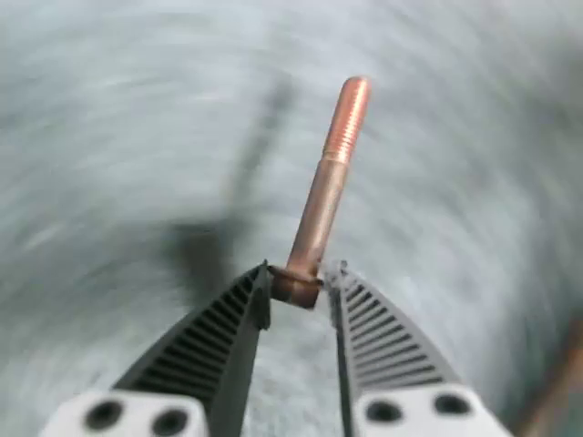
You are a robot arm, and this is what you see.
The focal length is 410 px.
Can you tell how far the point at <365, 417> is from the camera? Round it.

I'd estimate 7 cm.

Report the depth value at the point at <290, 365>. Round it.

The point at <290, 365> sits about 16 cm away.

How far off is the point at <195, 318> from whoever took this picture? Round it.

That's 11 cm.

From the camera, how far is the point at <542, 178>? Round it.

17 cm.

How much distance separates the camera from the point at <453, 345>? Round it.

Close to 16 cm.

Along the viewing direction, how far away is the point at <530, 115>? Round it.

17 cm, roughly.

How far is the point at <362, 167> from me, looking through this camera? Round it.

Its depth is about 16 cm.

